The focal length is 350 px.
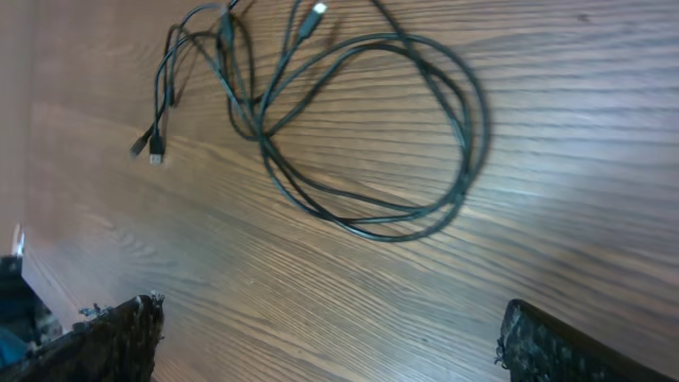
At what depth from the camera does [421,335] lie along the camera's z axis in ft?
0.863

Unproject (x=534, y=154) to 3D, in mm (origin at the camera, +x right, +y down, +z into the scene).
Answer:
(127, -22, 220)

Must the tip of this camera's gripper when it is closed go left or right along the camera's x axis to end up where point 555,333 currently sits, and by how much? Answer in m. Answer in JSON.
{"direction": "right", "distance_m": 0.047}

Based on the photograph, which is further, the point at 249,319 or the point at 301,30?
the point at 249,319

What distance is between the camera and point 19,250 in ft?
2.768

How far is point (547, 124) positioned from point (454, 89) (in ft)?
0.216

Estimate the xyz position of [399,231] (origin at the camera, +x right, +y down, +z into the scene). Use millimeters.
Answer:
(50, 34, 274)

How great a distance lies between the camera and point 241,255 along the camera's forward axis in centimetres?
38.0

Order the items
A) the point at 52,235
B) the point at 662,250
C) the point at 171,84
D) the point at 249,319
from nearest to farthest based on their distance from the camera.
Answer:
the point at 662,250
the point at 249,319
the point at 171,84
the point at 52,235

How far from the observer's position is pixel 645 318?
0.622 feet

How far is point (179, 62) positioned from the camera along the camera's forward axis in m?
0.448

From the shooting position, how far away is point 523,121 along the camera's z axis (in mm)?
223

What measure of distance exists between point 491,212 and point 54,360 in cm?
23.4

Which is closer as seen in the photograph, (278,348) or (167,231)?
(278,348)

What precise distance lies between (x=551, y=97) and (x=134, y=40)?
560 mm

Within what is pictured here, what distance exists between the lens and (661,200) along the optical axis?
18.6 cm

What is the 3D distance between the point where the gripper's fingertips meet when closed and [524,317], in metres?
0.048

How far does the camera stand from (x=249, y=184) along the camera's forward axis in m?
0.372

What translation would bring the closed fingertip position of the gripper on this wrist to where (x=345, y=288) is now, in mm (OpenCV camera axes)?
(8, 52, 208)

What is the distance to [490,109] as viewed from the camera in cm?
23.5

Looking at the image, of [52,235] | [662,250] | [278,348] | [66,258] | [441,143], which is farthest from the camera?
[52,235]

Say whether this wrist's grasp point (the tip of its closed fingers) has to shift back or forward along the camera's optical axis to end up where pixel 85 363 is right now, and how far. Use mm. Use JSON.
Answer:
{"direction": "back", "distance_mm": 27}

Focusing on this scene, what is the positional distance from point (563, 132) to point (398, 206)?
0.121 meters

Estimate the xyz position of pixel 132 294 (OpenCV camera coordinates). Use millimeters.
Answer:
(-315, 163, 526)

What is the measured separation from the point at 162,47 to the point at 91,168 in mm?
287

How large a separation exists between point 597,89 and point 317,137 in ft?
0.684

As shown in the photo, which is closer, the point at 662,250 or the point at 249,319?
the point at 662,250
